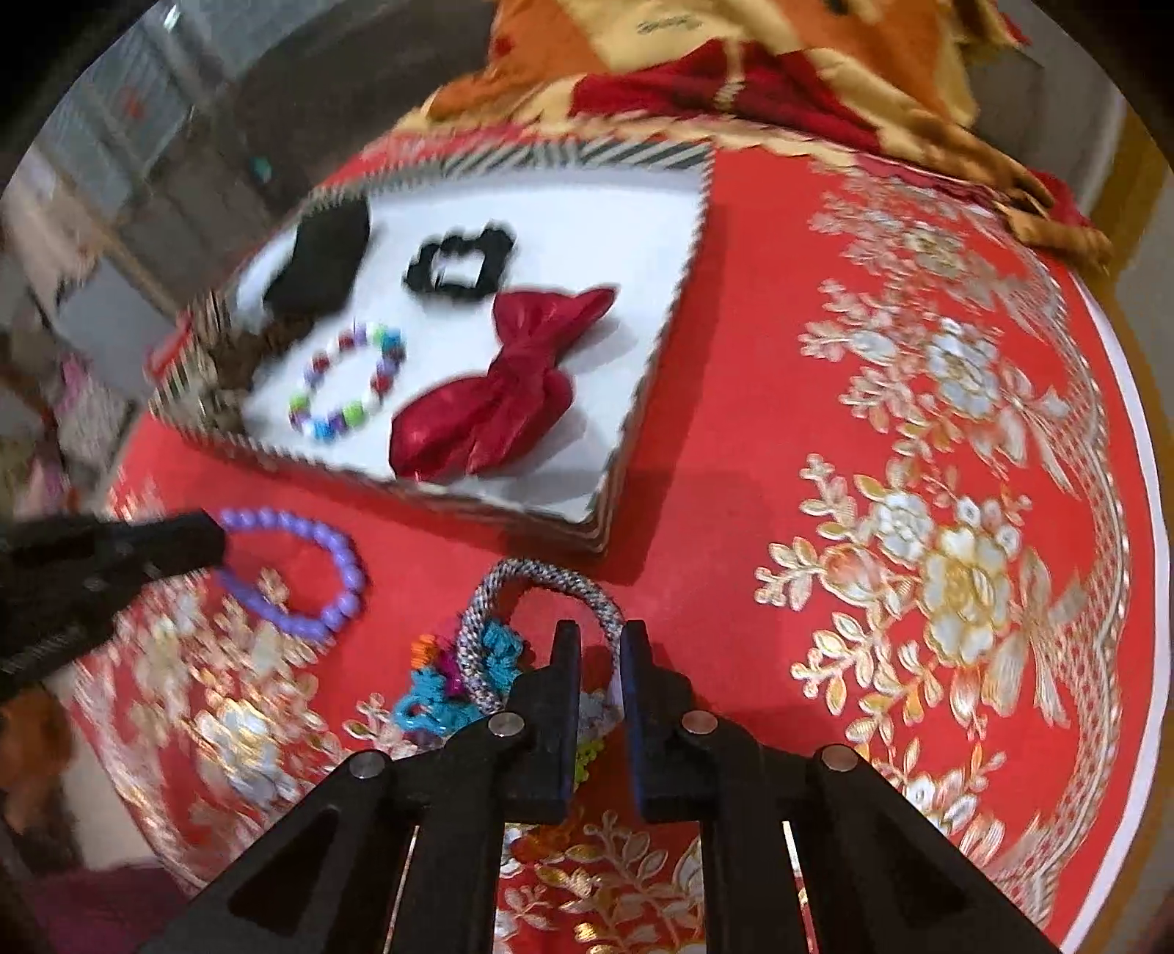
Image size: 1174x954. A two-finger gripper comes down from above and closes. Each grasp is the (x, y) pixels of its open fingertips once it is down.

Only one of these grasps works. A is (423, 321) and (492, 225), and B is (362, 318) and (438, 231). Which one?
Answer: A

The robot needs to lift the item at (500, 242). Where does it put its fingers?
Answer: [[390, 305], [533, 235]]

